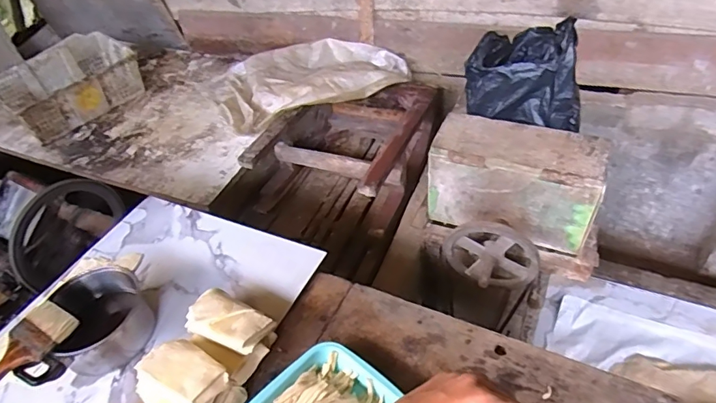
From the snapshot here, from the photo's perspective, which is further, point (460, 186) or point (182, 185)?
point (182, 185)

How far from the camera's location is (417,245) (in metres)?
1.199

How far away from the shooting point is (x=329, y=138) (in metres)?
1.817

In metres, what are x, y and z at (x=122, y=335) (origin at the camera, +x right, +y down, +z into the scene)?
(-0.386, 0.220, 0.795)

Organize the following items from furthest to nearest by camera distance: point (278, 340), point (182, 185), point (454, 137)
point (182, 185) → point (454, 137) → point (278, 340)

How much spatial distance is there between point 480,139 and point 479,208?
0.166 metres

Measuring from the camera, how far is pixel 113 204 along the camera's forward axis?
1187 millimetres

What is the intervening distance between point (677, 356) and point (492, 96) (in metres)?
1.120

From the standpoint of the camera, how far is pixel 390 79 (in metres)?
1.633

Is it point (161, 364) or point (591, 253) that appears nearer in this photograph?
point (161, 364)

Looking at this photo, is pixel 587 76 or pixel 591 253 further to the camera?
pixel 587 76

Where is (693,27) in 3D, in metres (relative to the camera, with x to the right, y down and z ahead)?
(0.998, -0.519, 1.440)

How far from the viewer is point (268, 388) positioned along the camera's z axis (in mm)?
718

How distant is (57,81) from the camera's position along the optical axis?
1985 mm

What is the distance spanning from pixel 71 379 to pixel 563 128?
1055mm

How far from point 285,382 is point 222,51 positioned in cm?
166.2

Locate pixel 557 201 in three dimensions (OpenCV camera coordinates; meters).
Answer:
(0.414, 0.001, 1.006)

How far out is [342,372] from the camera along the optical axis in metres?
0.749

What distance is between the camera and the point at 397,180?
1462 millimetres

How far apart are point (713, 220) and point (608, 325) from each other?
56.2 centimetres

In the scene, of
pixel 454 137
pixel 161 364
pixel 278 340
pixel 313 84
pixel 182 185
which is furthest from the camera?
pixel 313 84

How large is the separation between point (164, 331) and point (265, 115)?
35.72 inches

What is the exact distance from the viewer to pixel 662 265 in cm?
180.1
